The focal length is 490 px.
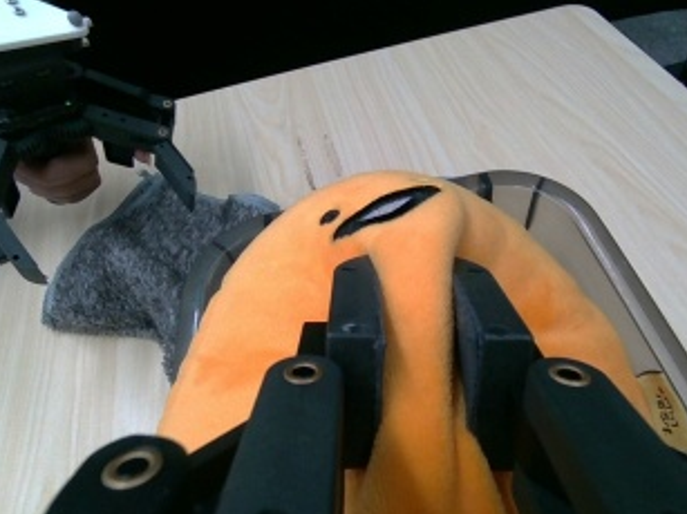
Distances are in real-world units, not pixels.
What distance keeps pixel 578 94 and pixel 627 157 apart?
87 mm

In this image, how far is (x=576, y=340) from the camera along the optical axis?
0.323 ft

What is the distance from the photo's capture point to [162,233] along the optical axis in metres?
0.35

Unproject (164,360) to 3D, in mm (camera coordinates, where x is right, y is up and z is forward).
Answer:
(-116, -68, 320)

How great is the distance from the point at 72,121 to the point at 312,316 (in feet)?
0.84

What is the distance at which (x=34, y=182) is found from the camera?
310 mm

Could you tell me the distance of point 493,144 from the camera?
1.324 ft

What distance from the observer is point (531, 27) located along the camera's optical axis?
0.50 metres

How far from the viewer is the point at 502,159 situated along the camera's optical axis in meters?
0.39

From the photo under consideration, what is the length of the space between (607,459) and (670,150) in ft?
1.33

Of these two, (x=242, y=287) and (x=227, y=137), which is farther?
(x=227, y=137)

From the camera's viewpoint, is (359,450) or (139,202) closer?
(359,450)

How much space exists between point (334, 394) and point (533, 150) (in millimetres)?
378

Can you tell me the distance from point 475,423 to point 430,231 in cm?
4.4

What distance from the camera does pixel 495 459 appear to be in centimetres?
8.2

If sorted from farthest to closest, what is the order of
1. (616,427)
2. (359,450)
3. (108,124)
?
(108,124) → (359,450) → (616,427)

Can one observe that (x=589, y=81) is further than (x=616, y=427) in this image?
Yes

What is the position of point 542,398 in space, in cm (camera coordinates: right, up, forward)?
(2.7, -2.0, 6.6)

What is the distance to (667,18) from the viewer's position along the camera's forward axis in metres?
1.53

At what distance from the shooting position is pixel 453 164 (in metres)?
0.40

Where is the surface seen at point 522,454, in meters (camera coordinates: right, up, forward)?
(0.028, -0.031, 0.075)

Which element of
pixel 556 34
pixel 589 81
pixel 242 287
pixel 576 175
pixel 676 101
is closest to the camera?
pixel 242 287

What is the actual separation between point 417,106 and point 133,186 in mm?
265
